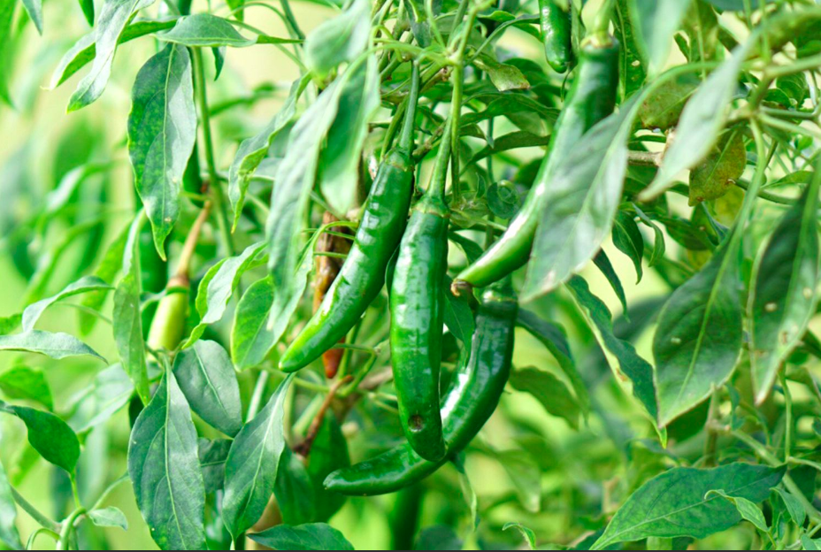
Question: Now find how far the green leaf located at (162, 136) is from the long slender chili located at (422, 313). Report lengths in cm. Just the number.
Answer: 12.9

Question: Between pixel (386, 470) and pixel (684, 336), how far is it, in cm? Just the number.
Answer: 13.7

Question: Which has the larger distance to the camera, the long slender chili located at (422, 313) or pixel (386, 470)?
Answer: pixel (386, 470)

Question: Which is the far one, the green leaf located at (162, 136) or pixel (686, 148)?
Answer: green leaf located at (162, 136)

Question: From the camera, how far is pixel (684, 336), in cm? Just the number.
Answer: 38.1

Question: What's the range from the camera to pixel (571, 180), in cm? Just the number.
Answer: 35.5

